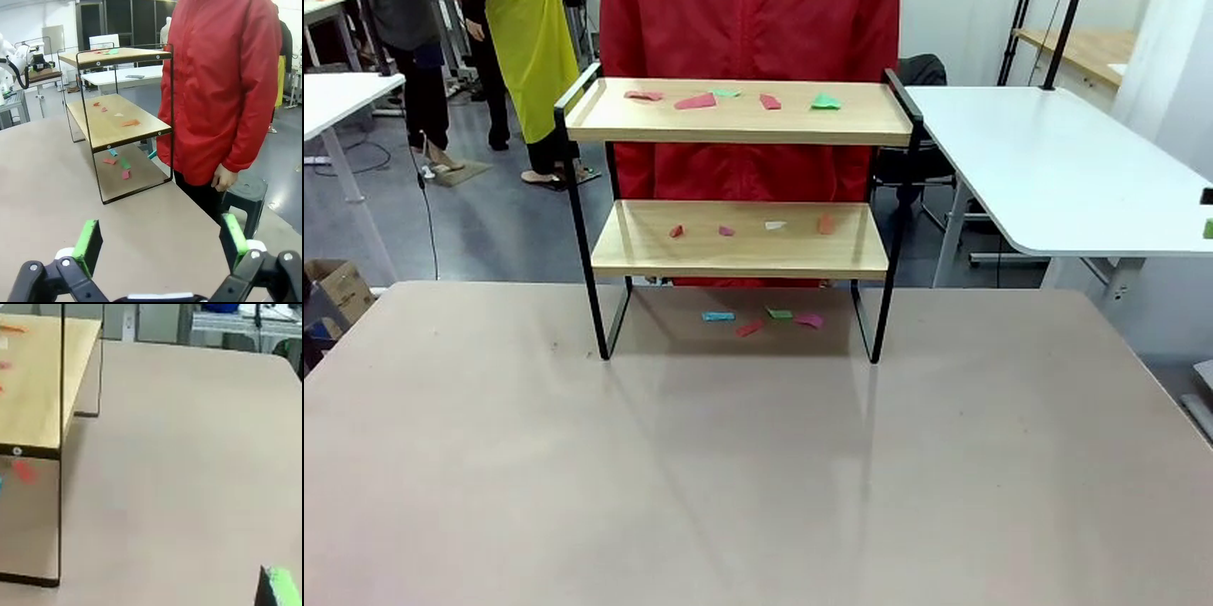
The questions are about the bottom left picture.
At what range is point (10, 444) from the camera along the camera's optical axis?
467 mm

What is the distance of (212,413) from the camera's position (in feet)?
3.106

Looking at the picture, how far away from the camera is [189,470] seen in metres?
0.771

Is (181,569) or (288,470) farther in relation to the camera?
(288,470)

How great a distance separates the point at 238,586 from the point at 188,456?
0.271m

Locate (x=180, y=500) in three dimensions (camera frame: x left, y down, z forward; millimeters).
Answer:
(-37, 58, 704)

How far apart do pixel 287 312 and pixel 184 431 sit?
56.89 inches

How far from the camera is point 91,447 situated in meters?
0.802

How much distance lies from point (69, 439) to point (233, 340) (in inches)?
74.17

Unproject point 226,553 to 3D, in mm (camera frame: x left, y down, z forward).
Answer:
(-86, 111, 623)

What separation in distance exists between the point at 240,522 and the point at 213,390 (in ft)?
1.364

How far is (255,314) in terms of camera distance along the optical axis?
2103mm

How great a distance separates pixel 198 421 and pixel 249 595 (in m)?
0.402

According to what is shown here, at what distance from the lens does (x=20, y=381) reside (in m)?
0.583

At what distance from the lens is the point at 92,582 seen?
1.838 ft

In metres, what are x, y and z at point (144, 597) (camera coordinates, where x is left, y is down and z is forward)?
(0.004, 0.143, 0.547)

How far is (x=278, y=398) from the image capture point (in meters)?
1.037

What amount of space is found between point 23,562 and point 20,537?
43 mm

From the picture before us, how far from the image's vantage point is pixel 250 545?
63.9 cm
